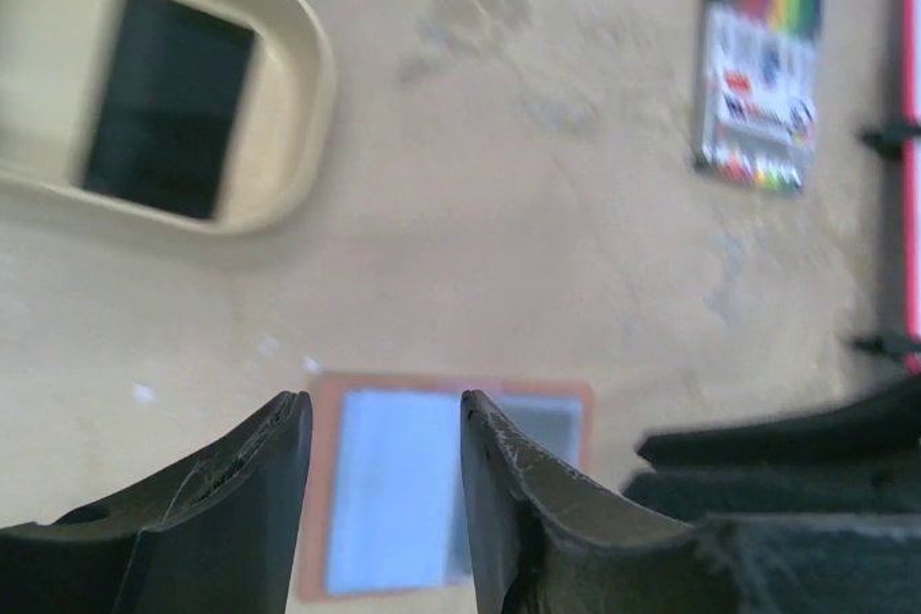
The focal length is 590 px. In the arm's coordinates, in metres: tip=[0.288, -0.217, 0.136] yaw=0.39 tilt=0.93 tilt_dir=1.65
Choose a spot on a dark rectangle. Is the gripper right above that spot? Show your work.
Dark rectangle: pixel (179, 63)
Where the gripper would land: (290, 369)
Error right in the image ≈ -0.049 m
Error up in the image ≈ 0.127 m
Image right, in the arm's axes = (cos(yaw), sin(yaw)) = (cos(0.39), sin(0.39)) = (0.925, 0.380)
Image up, in the arm's axes = (-sin(yaw), cos(yaw)) = (-0.380, 0.925)
Move = error right × image right + error up × image up = -0.049 × (0.925, 0.380) + 0.127 × (-0.380, 0.925) = (-0.094, 0.099) m
Target = tip + move = (0.288, -0.217) + (-0.094, 0.099) = (0.194, -0.118) m
Length of the move = √((-0.094)² + 0.099²) = 0.137 m
Lined up (within 0.02 m)? 0.137 ≥ 0.02, so no
